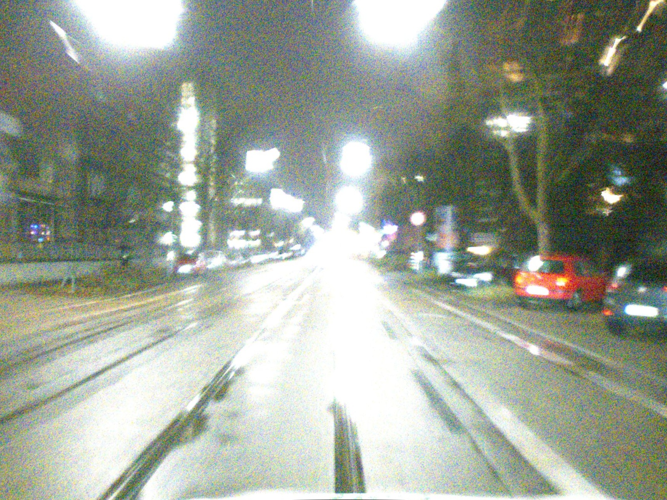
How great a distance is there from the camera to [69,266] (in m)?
34.1

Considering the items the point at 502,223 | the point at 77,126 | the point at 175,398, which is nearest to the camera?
the point at 175,398

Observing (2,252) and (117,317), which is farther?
(2,252)

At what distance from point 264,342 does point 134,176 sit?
2319cm

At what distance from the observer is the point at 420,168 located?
120 feet

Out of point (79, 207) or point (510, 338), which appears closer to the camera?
point (510, 338)

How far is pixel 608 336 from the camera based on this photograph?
1212cm

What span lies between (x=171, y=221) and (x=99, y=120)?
30.6 metres

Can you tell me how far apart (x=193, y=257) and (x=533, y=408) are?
36.4m

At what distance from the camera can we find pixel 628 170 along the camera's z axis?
27591mm

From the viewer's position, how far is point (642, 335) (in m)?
12.4

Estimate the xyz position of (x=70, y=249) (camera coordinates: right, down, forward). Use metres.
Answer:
(-13.38, -0.01, 34.49)

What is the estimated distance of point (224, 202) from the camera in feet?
189

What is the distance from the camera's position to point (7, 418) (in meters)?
6.41

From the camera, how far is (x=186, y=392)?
288 inches

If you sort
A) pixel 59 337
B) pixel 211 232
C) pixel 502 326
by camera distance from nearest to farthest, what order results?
pixel 59 337 → pixel 502 326 → pixel 211 232

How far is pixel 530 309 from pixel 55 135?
4194cm

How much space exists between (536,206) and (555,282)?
248 inches

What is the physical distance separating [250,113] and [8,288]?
23.0 m

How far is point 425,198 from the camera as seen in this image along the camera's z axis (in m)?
36.6

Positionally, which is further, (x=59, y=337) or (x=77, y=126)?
(x=77, y=126)

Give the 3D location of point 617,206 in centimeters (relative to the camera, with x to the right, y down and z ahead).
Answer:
(1187, -173, 2790)

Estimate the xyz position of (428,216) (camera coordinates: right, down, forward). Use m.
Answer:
(5.19, -1.76, 36.62)
